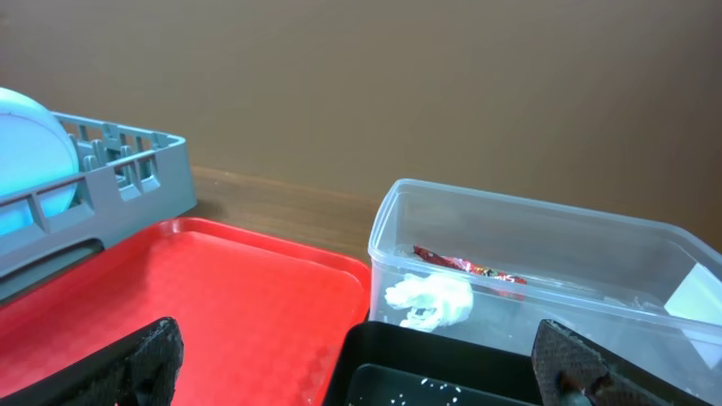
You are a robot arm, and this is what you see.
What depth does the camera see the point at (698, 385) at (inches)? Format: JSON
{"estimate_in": 11}
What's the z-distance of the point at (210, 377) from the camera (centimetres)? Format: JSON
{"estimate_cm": 29}
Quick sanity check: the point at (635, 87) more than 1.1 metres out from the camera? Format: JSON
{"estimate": false}
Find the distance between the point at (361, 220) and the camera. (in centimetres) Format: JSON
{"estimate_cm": 56}
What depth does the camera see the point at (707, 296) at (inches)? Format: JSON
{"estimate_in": 13}
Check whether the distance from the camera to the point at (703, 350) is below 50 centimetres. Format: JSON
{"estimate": true}
